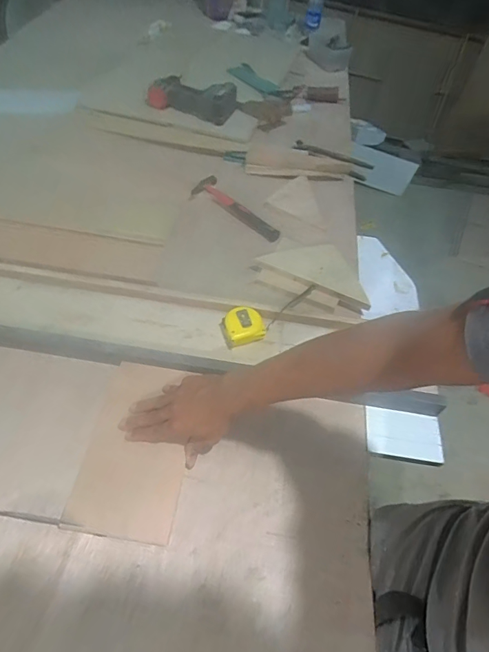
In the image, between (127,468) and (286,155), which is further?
(286,155)

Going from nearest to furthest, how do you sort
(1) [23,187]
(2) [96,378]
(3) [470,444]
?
(2) [96,378]
(3) [470,444]
(1) [23,187]

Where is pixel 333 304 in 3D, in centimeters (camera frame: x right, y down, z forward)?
(17.6, -4.3, 79.8)

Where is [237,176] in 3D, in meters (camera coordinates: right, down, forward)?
(-0.018, -0.413, 1.110)

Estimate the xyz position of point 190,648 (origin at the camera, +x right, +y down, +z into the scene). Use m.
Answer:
(-0.063, 0.375, 0.467)

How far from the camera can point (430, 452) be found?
0.637m

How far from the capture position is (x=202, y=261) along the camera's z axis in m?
0.881

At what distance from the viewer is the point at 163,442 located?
603 millimetres

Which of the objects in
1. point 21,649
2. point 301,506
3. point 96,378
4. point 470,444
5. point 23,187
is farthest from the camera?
point 23,187

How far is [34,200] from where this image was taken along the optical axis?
1.076 meters

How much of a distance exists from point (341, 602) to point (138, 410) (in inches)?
14.77

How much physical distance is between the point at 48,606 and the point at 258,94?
1.599 meters

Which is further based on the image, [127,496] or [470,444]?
[470,444]

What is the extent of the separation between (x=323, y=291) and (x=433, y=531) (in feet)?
1.527

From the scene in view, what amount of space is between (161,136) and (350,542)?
3.830ft

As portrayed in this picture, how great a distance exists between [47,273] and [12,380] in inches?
9.44

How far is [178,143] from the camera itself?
3.925ft

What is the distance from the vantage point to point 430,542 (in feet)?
1.432

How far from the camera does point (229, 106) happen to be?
1235mm

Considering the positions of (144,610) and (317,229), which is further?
(317,229)

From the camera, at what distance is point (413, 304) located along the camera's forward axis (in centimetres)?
82.6

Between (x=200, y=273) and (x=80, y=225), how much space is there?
375 millimetres

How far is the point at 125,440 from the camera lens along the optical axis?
0.600 metres
